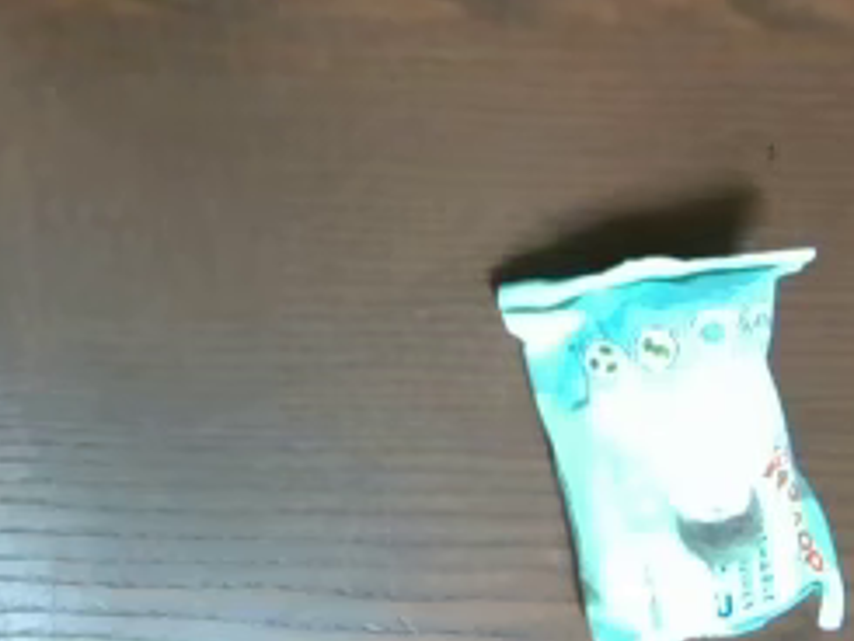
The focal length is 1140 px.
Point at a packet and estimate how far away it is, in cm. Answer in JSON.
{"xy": [691, 510], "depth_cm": 32.0}
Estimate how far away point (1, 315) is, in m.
0.306
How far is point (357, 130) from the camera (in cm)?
31.9
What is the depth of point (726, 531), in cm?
31.9
